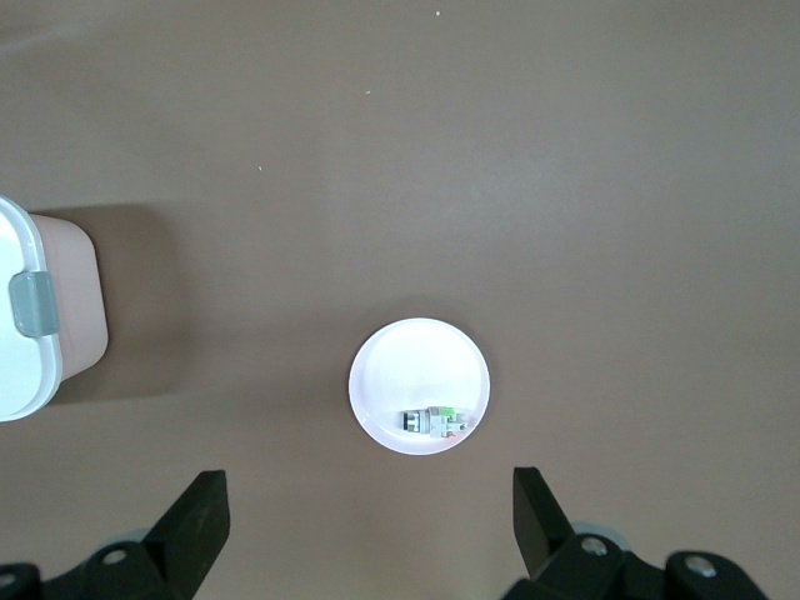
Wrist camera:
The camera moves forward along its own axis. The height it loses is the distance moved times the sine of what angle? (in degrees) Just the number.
83
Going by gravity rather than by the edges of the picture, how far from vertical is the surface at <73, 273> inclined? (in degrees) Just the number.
12
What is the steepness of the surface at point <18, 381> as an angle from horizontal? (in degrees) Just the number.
1
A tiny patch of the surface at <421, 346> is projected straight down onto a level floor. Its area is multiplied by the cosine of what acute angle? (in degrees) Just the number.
1
